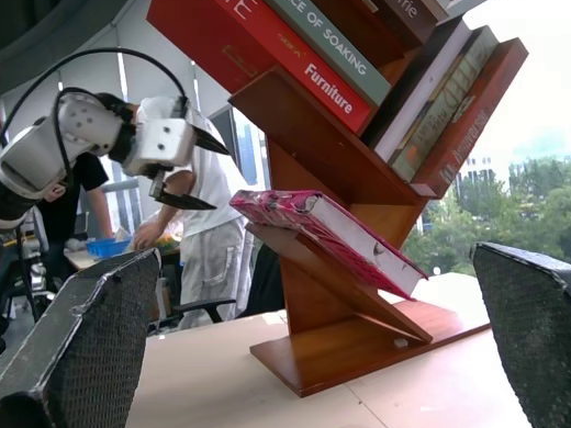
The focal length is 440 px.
What's the distance from my viewpoint to point (521,369), in millimetres? Answer in JSON.
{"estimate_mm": 84}
What's the distance from my viewpoint to point (165,156), in millimetres? Answer in JSON.
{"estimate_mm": 435}
What's the distance from my viewpoint to point (2,217), in millimetres? Answer in JSON.
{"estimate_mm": 430}
What's the distance from my viewpoint to point (283,265), in millimetres? Answer in JSON.
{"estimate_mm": 571}
What's the distance from my viewpoint to point (362,159), in millimetres? Answer in JSON.
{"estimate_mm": 454}
What's the distance from my viewpoint to point (40,407), in millimetres? Answer in JSON.
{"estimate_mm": 56}
Give me the direct distance from point (165,156) to point (40,407). Give it in millimetres. Answer in JSON.
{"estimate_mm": 399}
